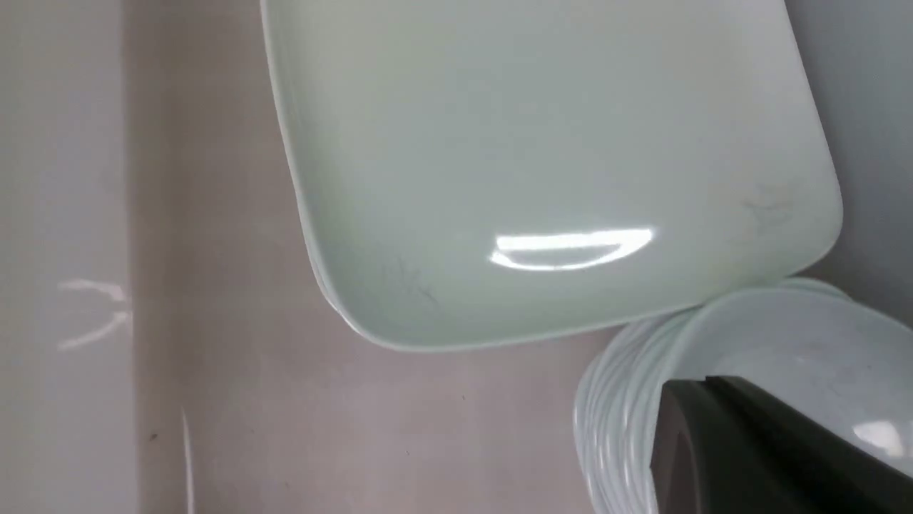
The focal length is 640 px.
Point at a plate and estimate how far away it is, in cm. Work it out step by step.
Position in the image: (542, 164)
Endpoints: (292, 175), (835, 175)
Span in pixels = 835 − 292 = 543 px
Actual span ≈ 23.7 cm
Distance from the camera = focal length × actual span ÷ span in pixels = 640 × 23.7 ÷ 543 = 27.9 cm
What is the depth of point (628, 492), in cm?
24.5
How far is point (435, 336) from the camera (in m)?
0.253
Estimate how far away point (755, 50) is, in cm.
30.9
